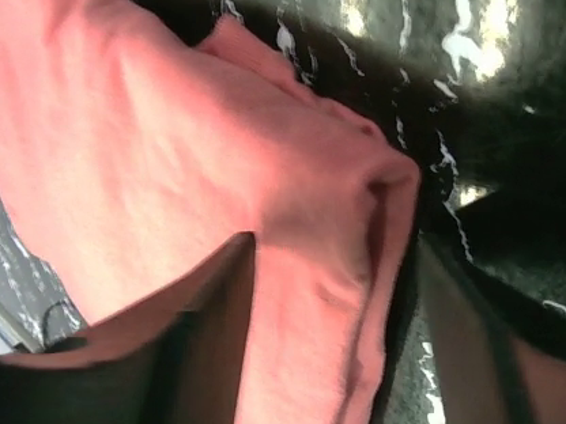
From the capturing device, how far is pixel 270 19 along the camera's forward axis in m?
0.153

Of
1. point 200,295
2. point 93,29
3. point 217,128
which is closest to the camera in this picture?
point 200,295

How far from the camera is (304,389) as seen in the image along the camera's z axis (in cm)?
17.7

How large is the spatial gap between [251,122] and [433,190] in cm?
5.1

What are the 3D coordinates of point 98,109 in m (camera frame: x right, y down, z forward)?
(-0.061, -0.034, 0.181)

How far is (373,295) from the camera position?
14.4 centimetres

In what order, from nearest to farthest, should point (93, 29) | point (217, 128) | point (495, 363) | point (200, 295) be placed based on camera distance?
point (495, 363) < point (200, 295) < point (217, 128) < point (93, 29)

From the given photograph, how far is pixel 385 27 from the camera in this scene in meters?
0.127

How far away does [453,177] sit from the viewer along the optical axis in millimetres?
133

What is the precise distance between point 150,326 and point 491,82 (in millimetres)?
86

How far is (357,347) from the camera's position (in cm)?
15.6

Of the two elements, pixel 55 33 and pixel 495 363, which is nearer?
pixel 495 363

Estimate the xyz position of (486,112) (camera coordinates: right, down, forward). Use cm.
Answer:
(4.7, -2.3, 11.8)

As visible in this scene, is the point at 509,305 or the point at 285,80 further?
the point at 285,80

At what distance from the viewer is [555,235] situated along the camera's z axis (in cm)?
12.0

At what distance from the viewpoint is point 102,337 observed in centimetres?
8.3

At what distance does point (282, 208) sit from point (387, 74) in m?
0.044

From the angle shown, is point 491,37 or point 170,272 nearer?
point 491,37

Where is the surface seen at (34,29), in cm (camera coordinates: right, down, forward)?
(-8.6, -6.4, 19.1)

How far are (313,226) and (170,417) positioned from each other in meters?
0.064

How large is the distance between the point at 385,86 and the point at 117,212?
0.395 feet

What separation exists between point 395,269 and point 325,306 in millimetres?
22

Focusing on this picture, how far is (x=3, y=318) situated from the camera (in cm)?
73.5
